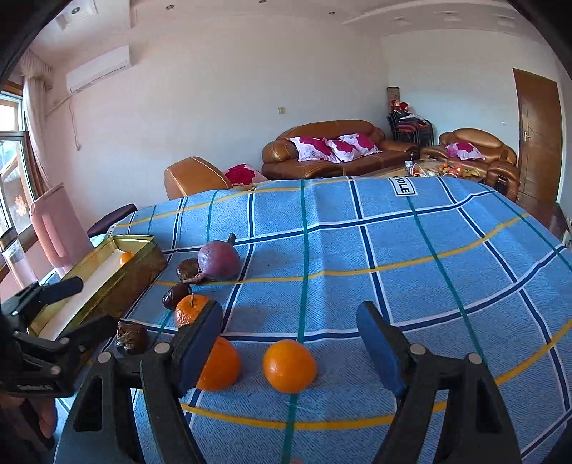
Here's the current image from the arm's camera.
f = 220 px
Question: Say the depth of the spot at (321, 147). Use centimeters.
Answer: approx. 223.5cm

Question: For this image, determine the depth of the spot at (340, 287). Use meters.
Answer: approx. 0.217m

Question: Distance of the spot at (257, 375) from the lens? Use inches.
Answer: approx. 5.9in

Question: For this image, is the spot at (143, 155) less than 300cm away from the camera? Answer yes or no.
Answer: yes

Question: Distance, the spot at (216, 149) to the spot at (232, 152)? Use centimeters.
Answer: approx. 20.1cm

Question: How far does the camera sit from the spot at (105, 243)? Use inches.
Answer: approx. 13.7in

